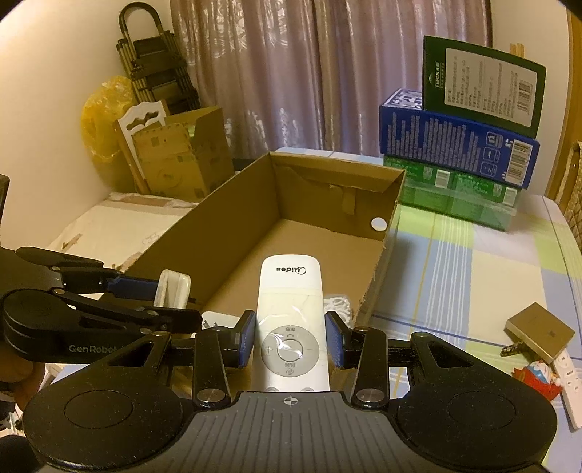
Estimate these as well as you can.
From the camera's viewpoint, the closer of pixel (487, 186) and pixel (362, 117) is pixel (487, 186).
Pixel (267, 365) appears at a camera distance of 12 cm.
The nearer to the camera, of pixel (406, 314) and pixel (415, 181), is pixel (406, 314).
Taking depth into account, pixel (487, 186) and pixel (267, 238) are 39 cm apart.
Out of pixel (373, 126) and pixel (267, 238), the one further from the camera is pixel (373, 126).
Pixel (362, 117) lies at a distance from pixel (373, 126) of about 8 cm.
